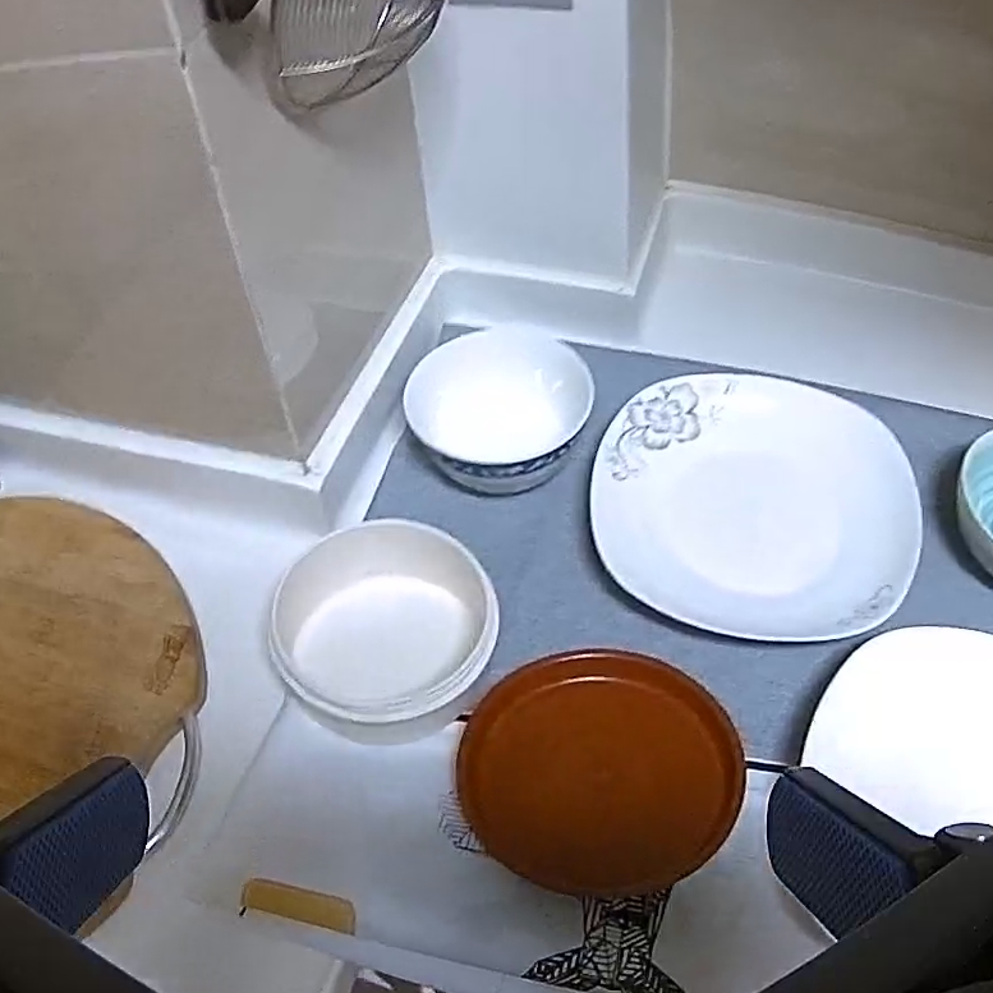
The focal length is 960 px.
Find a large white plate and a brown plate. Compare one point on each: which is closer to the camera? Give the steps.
Large white plate: at (755, 505), depth ≈ 58.8 cm
Brown plate: at (598, 771), depth ≈ 50.1 cm
Comparison: 50.1 < 58.8
Closer to the camera: brown plate
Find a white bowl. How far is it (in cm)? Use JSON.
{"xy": [500, 401], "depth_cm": 61.2}
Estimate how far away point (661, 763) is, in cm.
49.8
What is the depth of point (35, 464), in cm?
66.8
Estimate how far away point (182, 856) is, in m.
0.489
